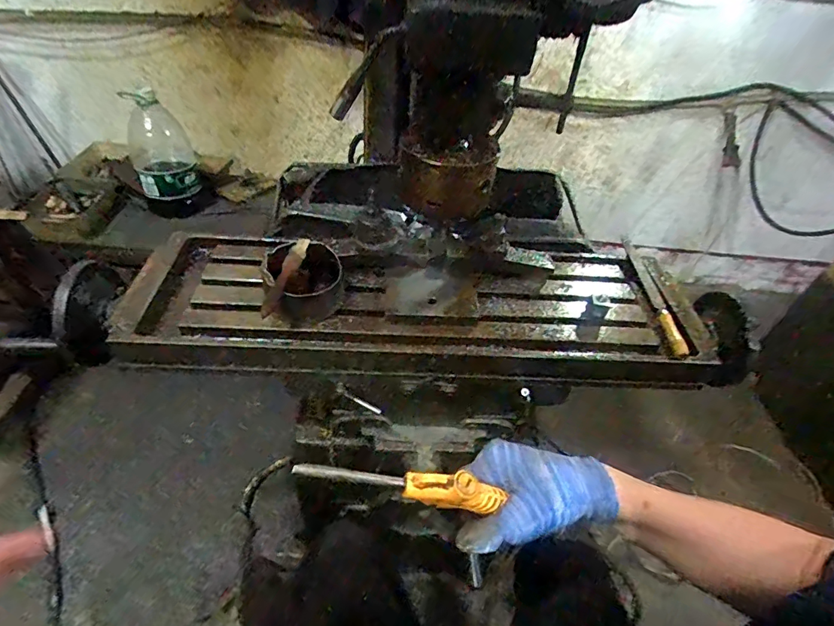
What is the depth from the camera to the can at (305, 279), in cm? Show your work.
Edge pixels: (301, 238), (301, 326)
Actual size across the line of sight ≈ 11.8 cm
Apparent size = 326 − 238 = 88 px
Focal length ≈ 460 px
Distance = focal length × actual size ÷ apparent size = 460 × 11.8 ÷ 88 = 61.7 cm
